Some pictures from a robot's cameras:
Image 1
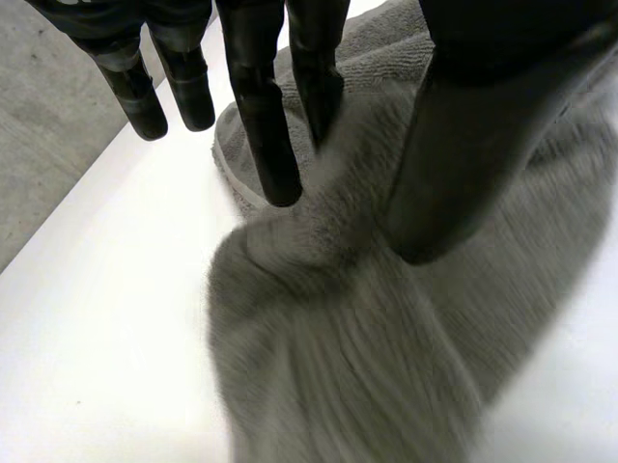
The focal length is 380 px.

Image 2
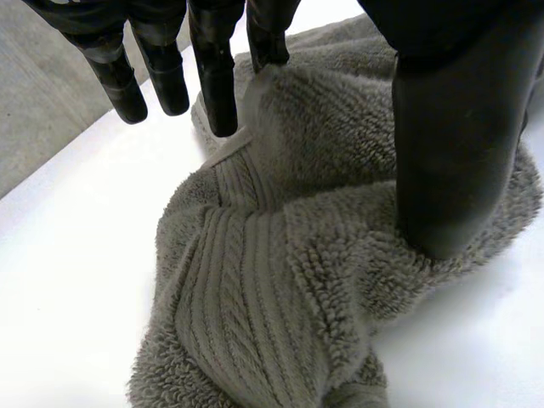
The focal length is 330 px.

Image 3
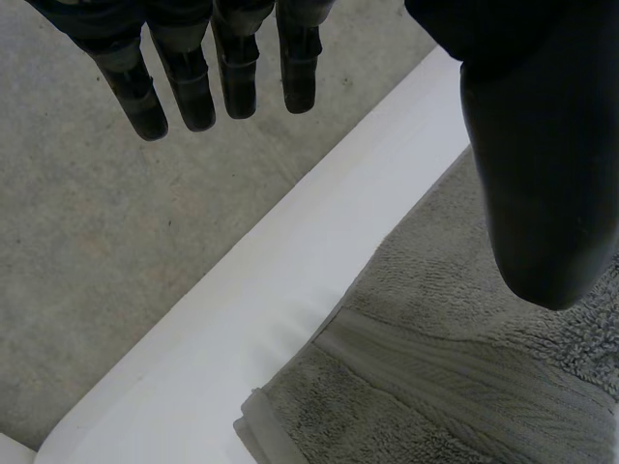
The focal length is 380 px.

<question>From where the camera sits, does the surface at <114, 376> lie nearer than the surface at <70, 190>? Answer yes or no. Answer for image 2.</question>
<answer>yes</answer>
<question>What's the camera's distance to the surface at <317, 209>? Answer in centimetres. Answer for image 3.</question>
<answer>53.4 centimetres</answer>
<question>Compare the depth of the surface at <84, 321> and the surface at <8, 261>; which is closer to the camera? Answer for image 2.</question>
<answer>the surface at <84, 321></answer>
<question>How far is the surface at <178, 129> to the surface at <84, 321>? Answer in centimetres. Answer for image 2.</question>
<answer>25.1 centimetres</answer>
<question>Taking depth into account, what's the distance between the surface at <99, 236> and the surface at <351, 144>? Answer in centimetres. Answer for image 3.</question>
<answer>43.1 centimetres</answer>
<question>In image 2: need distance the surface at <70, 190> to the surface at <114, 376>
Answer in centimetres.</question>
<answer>31.4 centimetres</answer>
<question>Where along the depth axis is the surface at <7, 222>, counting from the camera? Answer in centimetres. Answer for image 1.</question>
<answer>54.5 centimetres</answer>
